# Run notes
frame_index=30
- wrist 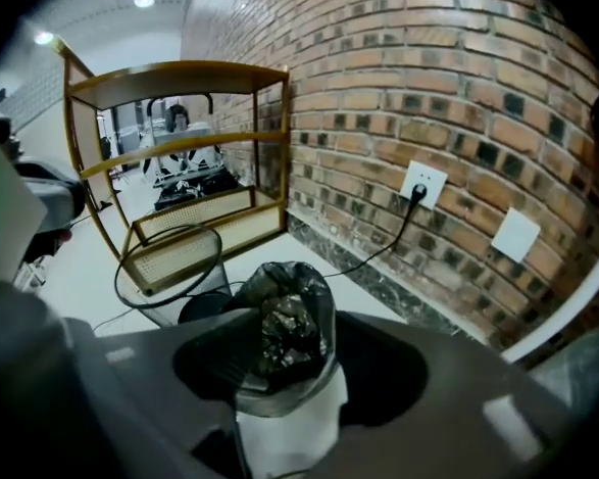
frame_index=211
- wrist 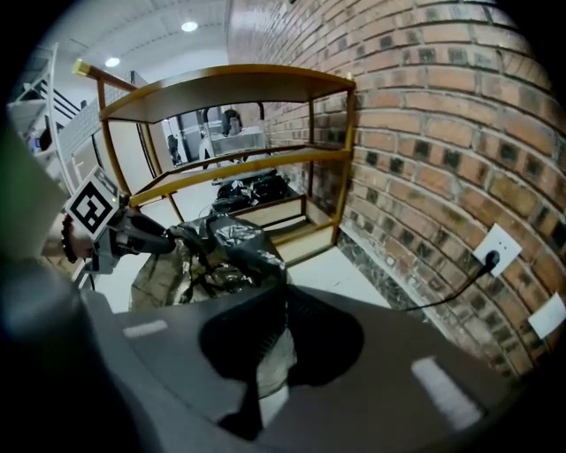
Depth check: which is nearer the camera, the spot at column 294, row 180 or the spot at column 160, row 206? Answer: the spot at column 294, row 180
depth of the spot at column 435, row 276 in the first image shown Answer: 327 mm
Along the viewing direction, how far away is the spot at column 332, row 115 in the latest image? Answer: 438 mm
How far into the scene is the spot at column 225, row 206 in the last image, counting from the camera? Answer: 825 mm
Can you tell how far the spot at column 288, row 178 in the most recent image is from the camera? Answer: 1066 mm
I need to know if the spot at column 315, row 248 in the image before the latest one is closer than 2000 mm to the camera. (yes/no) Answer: yes
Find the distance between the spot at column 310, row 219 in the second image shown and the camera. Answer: 772 mm
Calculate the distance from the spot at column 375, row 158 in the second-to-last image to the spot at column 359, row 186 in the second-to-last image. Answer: 89 mm
